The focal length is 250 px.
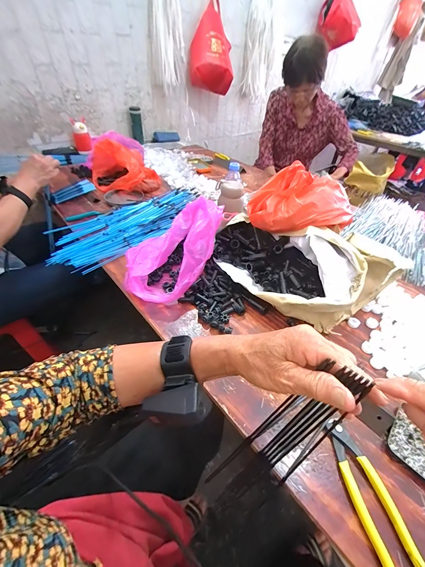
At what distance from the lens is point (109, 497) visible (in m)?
0.407

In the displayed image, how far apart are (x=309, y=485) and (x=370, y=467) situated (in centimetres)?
8.6

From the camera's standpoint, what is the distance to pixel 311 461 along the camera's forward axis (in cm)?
35.1

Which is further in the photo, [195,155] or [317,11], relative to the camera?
[317,11]

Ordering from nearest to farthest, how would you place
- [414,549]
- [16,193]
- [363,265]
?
[414,549] → [363,265] → [16,193]

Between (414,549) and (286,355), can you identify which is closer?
(286,355)

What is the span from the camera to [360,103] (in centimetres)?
217.4

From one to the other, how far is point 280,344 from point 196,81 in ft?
5.552

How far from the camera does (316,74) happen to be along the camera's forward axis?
40.55 inches

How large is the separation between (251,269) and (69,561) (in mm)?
512

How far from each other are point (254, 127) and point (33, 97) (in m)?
1.439

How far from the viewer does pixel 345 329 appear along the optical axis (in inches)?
20.33

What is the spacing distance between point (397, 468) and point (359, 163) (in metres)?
1.847

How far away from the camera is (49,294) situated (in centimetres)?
80.7

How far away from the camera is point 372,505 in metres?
0.316

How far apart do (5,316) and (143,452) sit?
2.068ft

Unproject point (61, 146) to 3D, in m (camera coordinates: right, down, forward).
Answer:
(-0.755, -0.682, 1.238)

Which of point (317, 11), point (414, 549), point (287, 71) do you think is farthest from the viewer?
point (317, 11)

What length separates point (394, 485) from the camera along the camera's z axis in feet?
1.088

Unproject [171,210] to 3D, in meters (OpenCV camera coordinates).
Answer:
(-0.126, -0.227, 0.767)

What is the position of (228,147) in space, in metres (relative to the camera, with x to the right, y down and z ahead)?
(0.124, -1.062, 1.933)

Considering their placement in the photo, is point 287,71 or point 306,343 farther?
point 287,71

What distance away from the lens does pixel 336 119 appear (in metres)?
1.203
